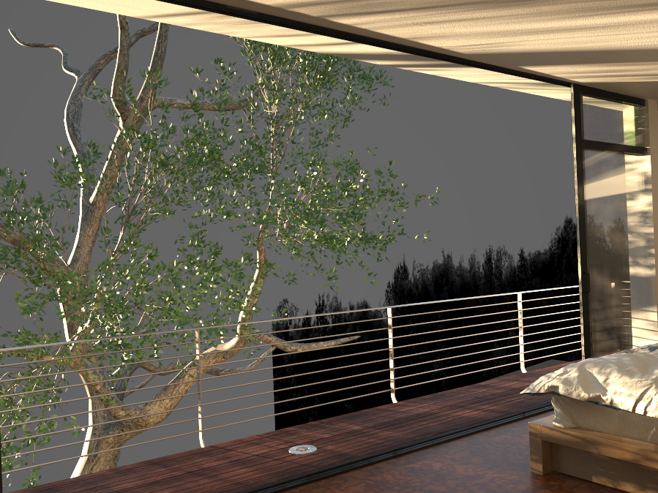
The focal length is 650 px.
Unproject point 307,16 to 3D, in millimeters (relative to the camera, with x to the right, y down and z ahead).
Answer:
(-108, -1202, 3388)

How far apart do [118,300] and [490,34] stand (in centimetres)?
418

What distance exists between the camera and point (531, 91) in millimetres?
5696

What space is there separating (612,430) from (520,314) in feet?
10.1

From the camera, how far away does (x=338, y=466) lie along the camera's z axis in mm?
3678

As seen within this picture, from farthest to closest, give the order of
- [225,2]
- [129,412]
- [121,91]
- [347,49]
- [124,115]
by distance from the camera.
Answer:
[124,115]
[129,412]
[121,91]
[347,49]
[225,2]

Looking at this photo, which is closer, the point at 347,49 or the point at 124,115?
the point at 347,49

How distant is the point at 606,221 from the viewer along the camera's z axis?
17.1 ft

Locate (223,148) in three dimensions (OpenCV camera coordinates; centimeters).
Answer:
(-136, -126, 844)

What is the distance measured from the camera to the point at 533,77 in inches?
188

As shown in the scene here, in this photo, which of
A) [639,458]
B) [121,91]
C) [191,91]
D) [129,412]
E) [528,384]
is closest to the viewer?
[639,458]

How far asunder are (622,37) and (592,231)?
2.07 m

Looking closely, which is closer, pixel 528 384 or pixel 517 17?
pixel 517 17

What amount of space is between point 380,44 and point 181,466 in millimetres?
2787

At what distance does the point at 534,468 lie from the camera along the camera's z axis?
3435 millimetres

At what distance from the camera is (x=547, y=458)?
11.2 feet

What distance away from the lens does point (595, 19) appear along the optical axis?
9.93 ft

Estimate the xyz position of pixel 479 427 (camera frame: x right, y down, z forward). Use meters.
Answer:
(1.01, 1.22, 4.30)

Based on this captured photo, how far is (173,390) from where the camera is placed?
11.0 meters

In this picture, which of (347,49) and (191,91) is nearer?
(347,49)

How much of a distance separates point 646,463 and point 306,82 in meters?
6.01

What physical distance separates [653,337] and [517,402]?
1590 millimetres

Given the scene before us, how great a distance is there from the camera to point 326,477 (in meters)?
3.53
